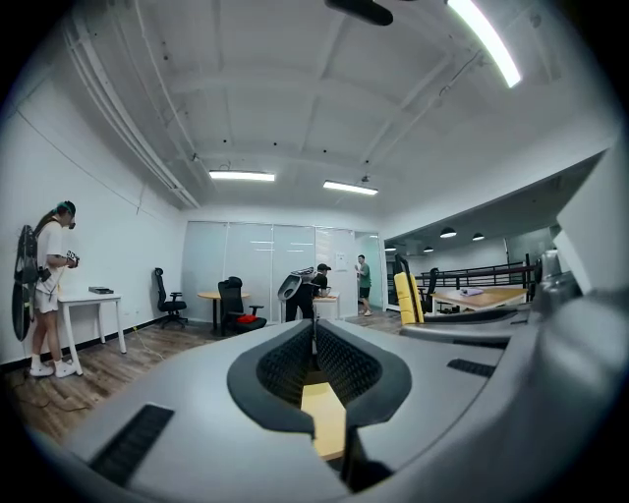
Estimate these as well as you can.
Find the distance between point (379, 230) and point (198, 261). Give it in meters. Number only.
5.029

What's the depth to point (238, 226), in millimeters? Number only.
3316

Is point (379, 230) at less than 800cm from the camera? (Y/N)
Y.

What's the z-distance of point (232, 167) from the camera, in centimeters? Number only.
300.6

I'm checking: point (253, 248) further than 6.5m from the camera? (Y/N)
N.

